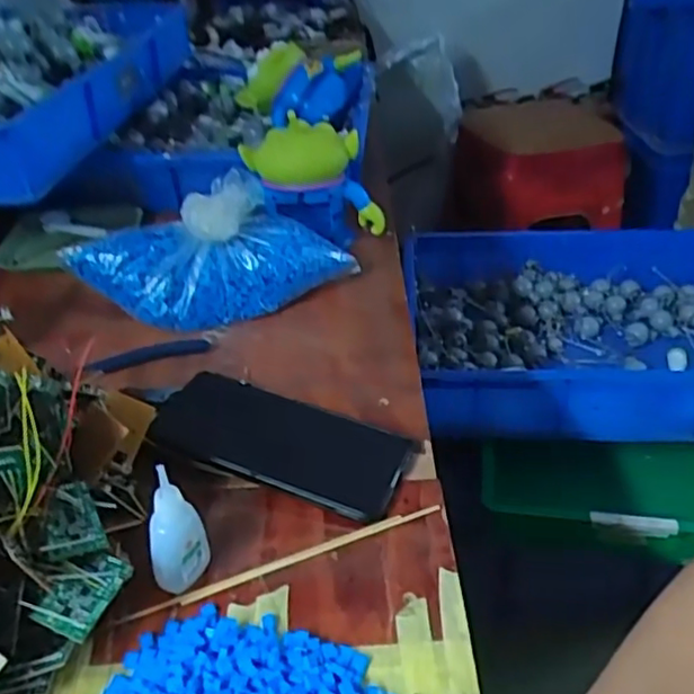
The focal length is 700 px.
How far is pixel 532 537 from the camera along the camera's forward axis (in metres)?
0.91

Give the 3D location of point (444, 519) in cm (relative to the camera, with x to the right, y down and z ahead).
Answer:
(6.3, 11.1, 45.1)

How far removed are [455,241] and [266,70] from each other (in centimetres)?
48.6

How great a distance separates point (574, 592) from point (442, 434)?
0.36 metres

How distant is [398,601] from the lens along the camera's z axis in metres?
0.40

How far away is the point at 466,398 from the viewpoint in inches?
37.55

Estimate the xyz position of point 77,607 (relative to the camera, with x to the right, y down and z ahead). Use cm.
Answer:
(-13.7, 13.2, 35.5)

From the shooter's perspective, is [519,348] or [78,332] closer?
[78,332]

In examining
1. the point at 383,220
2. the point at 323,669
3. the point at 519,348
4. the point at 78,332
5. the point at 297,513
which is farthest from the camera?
the point at 519,348

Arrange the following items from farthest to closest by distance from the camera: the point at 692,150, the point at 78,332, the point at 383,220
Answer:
1. the point at 692,150
2. the point at 383,220
3. the point at 78,332

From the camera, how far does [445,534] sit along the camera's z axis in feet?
1.43

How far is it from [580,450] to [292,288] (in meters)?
0.57

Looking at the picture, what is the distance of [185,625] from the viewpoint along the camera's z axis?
1.277ft

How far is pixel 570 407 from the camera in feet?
3.13

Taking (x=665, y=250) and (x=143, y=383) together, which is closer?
(x=143, y=383)

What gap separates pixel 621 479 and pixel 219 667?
0.83 m

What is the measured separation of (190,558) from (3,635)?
101 mm

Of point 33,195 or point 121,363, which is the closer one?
point 121,363

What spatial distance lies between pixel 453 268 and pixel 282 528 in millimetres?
942

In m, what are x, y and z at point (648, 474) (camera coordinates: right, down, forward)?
(0.443, 0.188, 1.029)

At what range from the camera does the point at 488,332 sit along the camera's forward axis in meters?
1.17

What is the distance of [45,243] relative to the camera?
85.4 centimetres

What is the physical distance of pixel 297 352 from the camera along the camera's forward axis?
608mm
